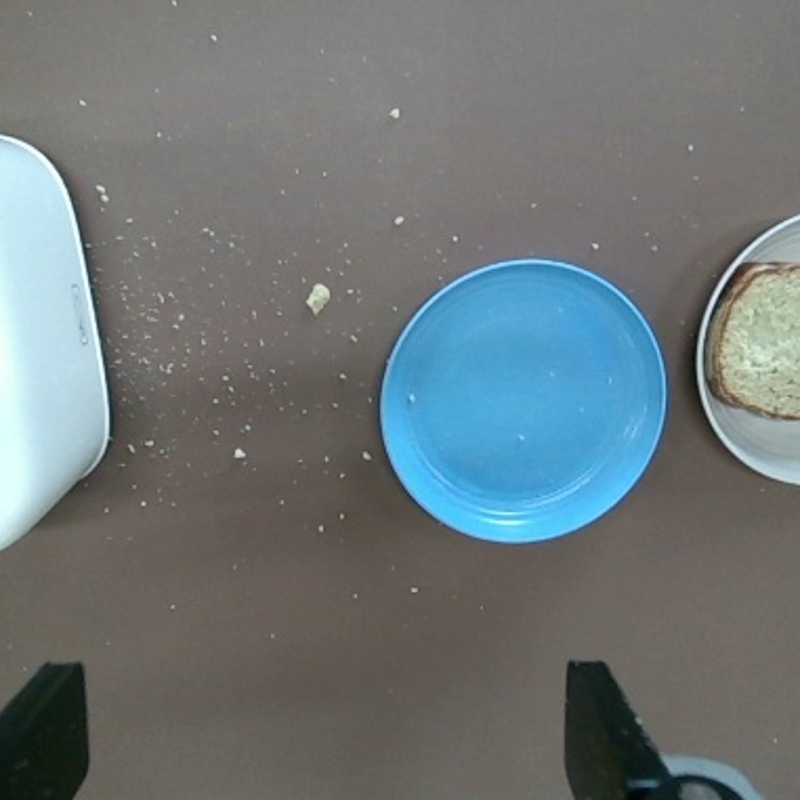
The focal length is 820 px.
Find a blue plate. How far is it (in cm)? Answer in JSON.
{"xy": [525, 383], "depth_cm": 57.0}
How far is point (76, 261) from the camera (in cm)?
50.7
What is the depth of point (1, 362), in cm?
39.1
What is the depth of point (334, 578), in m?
0.593
